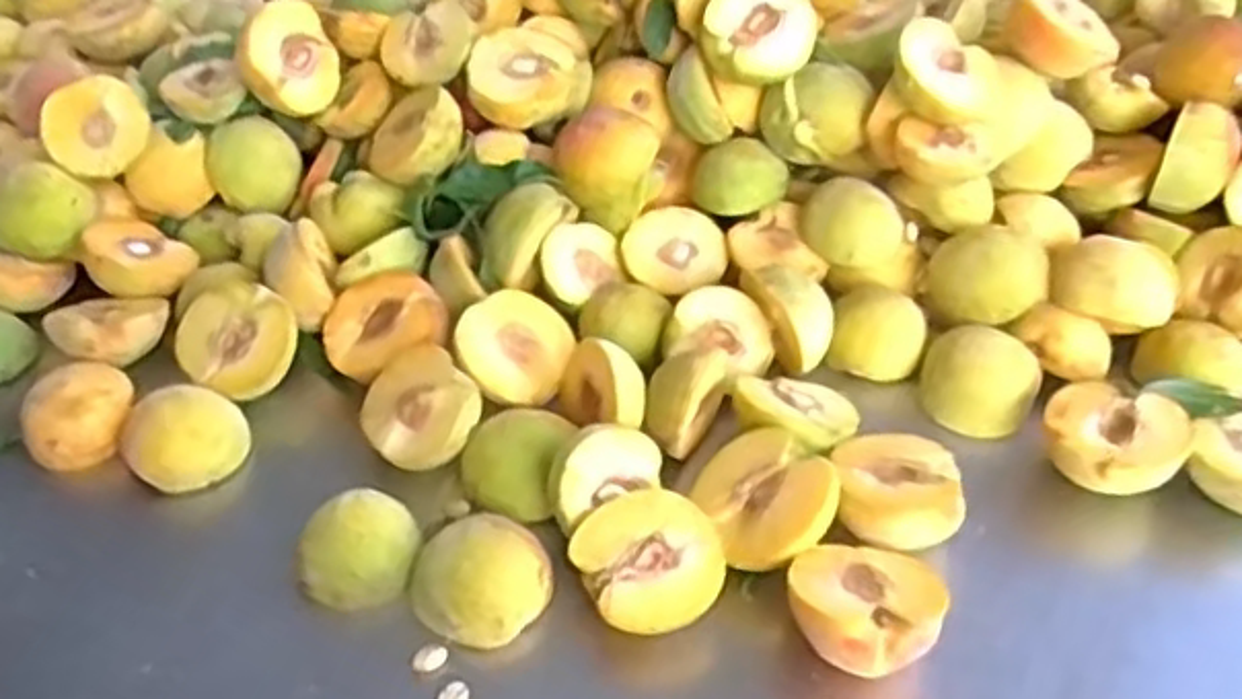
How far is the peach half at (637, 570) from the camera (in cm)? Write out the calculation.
Endpoints: (569, 561), (726, 561)
Actual size ≈ 7.2 cm
Size in the image = 726 − 569 = 157 px
Focal length ≈ 1150 px
Distance from the camera = focal length × actual size ÷ size in the image = 1150 × 7.2 ÷ 157 = 52.7 cm
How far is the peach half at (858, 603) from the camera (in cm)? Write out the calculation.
Endpoints: (788, 602), (950, 602)
Actual size ≈ 7.1 cm
Size in the image = 950 − 788 = 162 px
Distance from the camera = focal length × actual size ÷ size in the image = 1150 × 7.1 ÷ 162 = 50.4 cm
